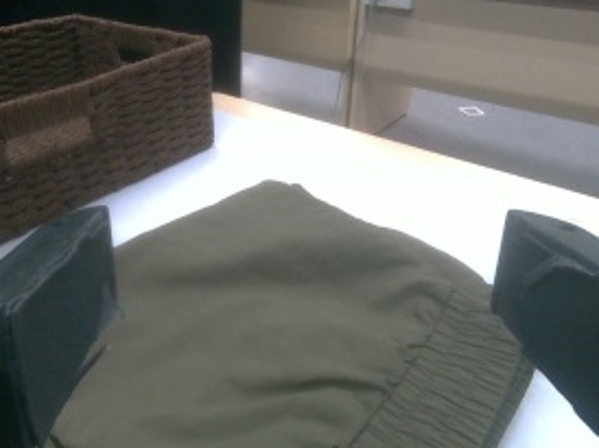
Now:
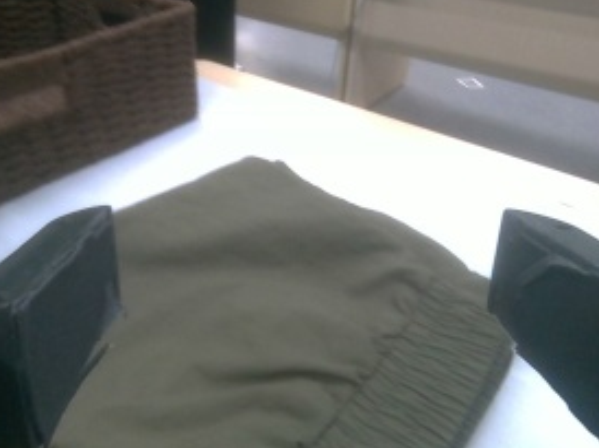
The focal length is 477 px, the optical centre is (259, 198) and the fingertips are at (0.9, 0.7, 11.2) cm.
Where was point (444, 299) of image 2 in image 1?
[464, 309]
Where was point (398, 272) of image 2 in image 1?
[419, 285]
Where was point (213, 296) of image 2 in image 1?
[239, 312]
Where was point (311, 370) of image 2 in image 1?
[340, 379]
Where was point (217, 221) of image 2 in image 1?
[240, 241]
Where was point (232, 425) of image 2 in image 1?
[267, 432]
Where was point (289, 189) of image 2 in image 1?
[307, 209]
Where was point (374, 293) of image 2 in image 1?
[396, 306]
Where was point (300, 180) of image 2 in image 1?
[317, 200]
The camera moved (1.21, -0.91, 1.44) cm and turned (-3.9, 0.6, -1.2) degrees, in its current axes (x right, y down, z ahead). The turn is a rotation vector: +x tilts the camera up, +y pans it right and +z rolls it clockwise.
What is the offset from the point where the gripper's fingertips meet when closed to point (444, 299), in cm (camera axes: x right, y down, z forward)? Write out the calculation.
Same point in image 1: (464, 309)
Lens distortion: small
Without the rotation = (464, 309) rotated by (3.9, -0.6, 1.2) degrees = (453, 279)
Shift in y = 279 − 299 = -20 px
Pixels from centre = 279 − 198 = 81 px
Depth = (focal length × move down − pixels from centre × move ahead) ÷ shift = (477 × (-0.91) − 81 × 1.44) ÷ (-20) = (-434.07 − 116.64) ÷ (-20) = -550.71 ÷ (-20) = 27.5 cm
Right of the camera = (x − centre x) × depth ÷ focal length = (444 − 259) × 27.5 ÷ 477 = 10.7 cm
Down from the camera = (y − centre y) × depth ÷ focal length = (299 − 198) × 27.5 ÷ 477 = 5.8 cm
Offset = (right, down, depth) − fingertips = (10.7, 5.8, 27.5) − (0.9, 0.7, 11.2) = (9.8, 5.1, 16.3) cm
Between the fingers? no
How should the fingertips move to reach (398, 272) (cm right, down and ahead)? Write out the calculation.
Same point in image 1: (419, 285)
Lens distortion: small
Without the rotation = (419, 285) rotated by (3.9, -0.6, 1.2) degrees = (410, 255)
Shift in y = 255 − 272 = -17 px
Pixels from centre = 255 − 198 = 57 px
Depth = (focal length × move down − pixels from centre × move ahead) ÷ shift = (477 × (-0.91) − 57 × 1.44) ÷ (-17) = (-434.07 − 82.08) ÷ (-17) = -516.15 ÷ (-17) = 30.4 cm
Right of the camera = (x − centre x) × depth ÷ focal length = (398 − 259) × 30.4 ÷ 477 = 8.9 cm
Down from the camera = (y − centre y) × depth ÷ focal length = (272 − 198) × 30.4 ÷ 477 = 4.7 cm
Offset = (right, down, depth) − fingertips = (8.9, 4.7, 30.4) − (0.9, 0.7, 11.2) = (8.0, 4.0, 19.2) cm
Between the fingers? no
